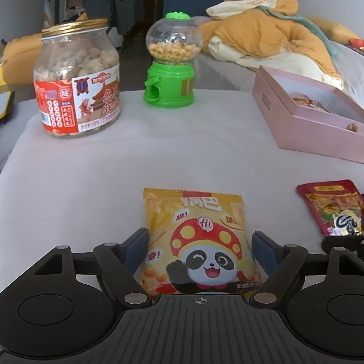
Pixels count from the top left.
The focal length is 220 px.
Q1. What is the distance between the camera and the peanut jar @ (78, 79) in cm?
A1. 20.0

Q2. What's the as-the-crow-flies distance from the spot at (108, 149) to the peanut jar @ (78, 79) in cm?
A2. 8.8

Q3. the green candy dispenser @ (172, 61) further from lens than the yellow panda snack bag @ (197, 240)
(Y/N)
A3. Y

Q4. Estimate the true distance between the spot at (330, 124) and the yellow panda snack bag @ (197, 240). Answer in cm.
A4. 24.1

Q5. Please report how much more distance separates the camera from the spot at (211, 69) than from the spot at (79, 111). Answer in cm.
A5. 68.6

